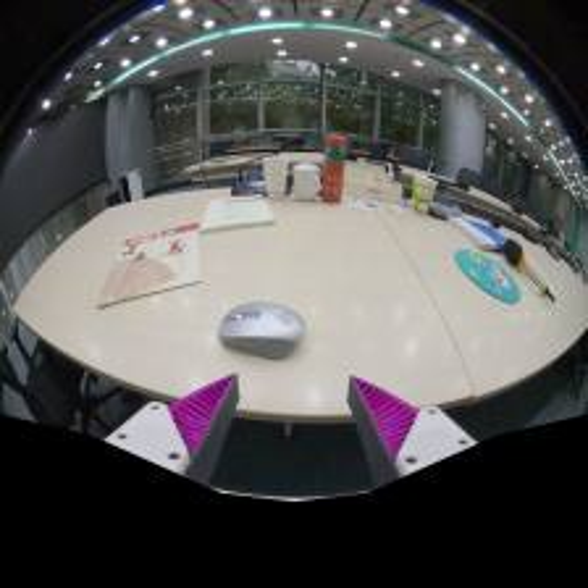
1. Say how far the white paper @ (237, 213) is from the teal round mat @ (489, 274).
Somewhere around 667mm.
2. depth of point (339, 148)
About 579mm from the camera.
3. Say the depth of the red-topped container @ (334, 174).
Depth: 626mm.
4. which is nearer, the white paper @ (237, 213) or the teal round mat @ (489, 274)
The teal round mat is the nearer one.
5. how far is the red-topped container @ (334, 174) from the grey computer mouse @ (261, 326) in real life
Roughly 575mm.
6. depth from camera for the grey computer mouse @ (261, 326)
The grey computer mouse @ (261, 326) sits about 240mm away.
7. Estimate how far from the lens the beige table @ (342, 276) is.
I'd estimate 369mm.
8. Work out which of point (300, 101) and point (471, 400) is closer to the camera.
Point (471, 400) is in front.
